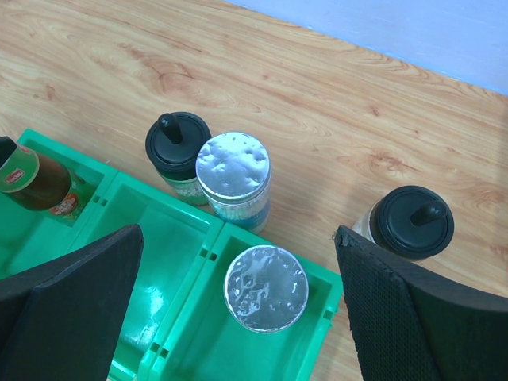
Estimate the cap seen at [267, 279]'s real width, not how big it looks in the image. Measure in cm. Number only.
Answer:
5.6
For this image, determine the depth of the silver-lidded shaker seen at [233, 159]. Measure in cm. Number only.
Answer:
26.2
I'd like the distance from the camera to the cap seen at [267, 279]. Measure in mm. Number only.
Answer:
230
